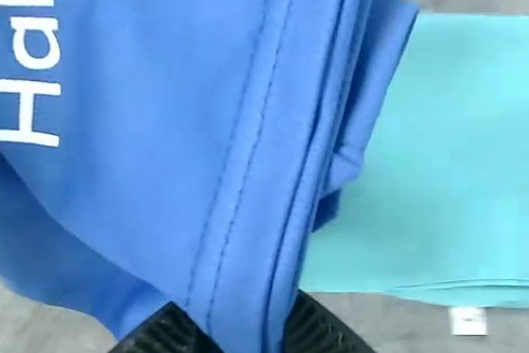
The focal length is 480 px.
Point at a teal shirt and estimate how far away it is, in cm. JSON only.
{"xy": [472, 148], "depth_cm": 24.0}
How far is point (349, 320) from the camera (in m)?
0.27
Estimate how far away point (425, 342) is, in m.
0.27
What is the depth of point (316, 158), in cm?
9.4
